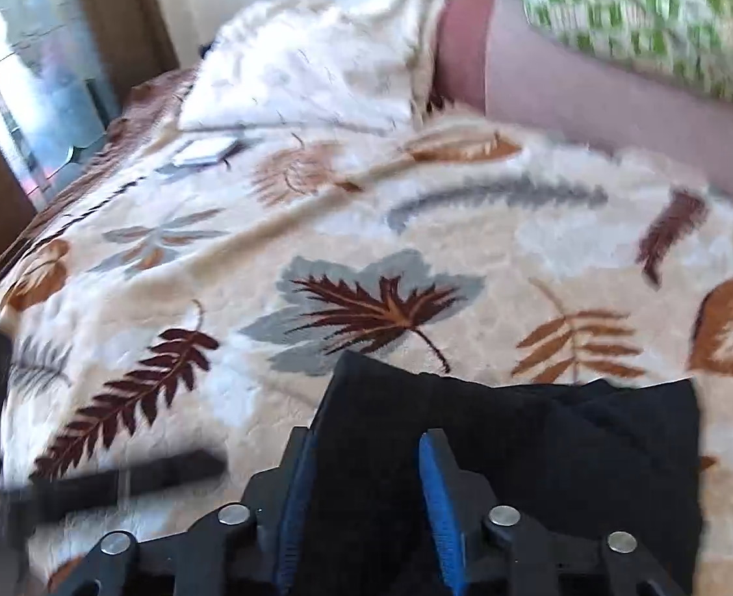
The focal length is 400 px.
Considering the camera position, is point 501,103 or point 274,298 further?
point 501,103

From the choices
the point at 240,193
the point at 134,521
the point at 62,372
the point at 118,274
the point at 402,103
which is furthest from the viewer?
the point at 402,103

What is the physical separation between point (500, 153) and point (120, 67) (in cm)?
106.7

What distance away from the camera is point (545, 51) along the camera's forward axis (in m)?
0.428

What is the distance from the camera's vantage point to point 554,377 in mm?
235

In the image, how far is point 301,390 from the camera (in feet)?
0.805

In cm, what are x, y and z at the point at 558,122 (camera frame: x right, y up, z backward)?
(26.7, 25.1, -47.6)

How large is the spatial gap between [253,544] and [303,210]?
333 millimetres

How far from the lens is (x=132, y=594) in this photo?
0.163 feet

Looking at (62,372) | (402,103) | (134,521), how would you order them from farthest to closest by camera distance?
(402,103), (62,372), (134,521)

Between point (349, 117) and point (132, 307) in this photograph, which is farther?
point (349, 117)

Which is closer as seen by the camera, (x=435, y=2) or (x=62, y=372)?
(x=62, y=372)

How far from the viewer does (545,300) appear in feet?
0.916

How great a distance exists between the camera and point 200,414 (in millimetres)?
239

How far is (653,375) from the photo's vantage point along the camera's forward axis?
222 mm

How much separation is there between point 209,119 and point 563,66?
0.527 m

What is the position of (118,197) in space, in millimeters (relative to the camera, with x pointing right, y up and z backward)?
(-350, 151, -478)

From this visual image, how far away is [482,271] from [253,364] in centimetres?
18.6

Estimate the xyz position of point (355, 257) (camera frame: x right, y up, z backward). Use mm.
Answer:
(-9, 34, -333)

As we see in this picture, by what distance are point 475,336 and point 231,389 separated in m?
0.168

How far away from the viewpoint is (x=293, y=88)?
50.5 cm

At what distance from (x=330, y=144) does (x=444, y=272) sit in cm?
27.2

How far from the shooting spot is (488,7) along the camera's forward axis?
0.461 meters
